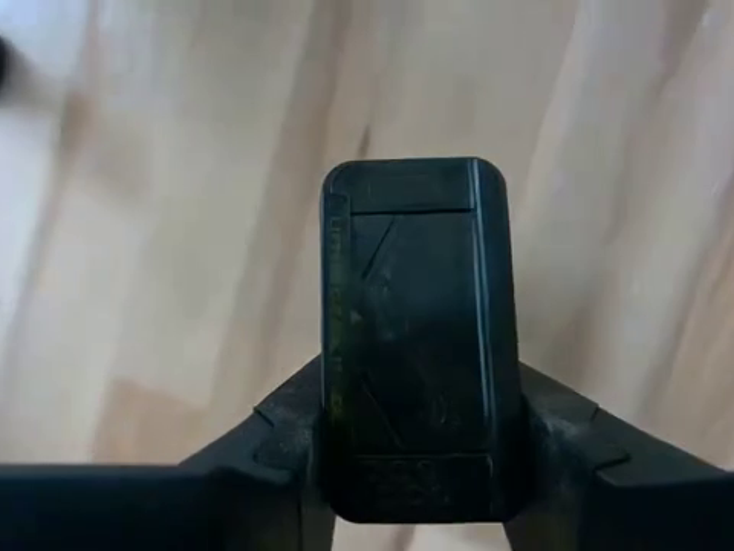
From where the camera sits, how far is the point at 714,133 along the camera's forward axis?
0.518 feet

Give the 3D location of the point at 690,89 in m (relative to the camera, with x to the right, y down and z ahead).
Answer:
(0.103, -0.059, 0.158)

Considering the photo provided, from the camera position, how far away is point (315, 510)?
6.8cm

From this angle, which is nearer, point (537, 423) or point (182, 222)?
point (537, 423)

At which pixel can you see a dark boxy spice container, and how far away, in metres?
(416, 308), 0.082 metres

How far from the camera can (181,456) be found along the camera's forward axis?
0.186 metres

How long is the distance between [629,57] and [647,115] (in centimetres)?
2.0

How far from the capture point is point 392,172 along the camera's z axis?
0.087 m

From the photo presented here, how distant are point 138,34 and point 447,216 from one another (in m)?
0.158

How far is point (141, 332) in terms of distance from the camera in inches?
7.32

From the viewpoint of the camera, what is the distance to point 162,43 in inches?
7.06

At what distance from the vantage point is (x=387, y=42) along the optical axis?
169 millimetres

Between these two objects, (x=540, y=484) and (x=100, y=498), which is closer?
(x=100, y=498)

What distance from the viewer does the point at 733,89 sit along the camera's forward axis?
156 mm

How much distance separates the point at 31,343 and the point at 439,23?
19.4 centimetres

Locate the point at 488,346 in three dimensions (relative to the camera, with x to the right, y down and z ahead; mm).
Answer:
(20, 12, 81)

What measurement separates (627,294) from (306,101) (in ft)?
0.415

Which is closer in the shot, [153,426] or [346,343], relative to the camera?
[346,343]
